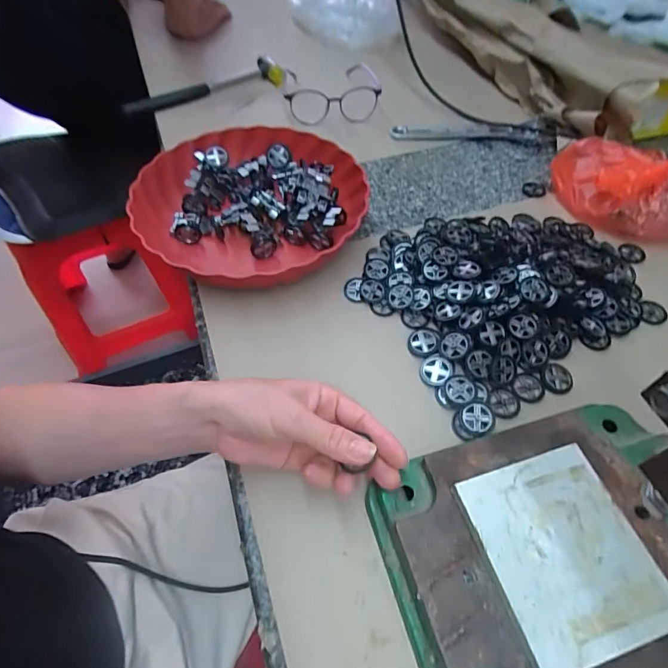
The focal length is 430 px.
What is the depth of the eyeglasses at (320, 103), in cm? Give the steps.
Opposite edges: (293, 119), (380, 85)
Actual span ≈ 14.3 cm
Apparent span = √((380 − 293)² + (119 − 85)²) = 93 px
Depth = focal length × actual span / apparent span = 430 × 14.3 / 93 = 66.1 cm
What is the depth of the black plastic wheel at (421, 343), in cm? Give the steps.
Opposite edges: (407, 343), (440, 343)
Actual span ≈ 3.0 cm
Apparent span = 440 − 407 = 33 px
Depth = focal length × actual span / apparent span = 430 × 3.0 / 33 = 39.1 cm
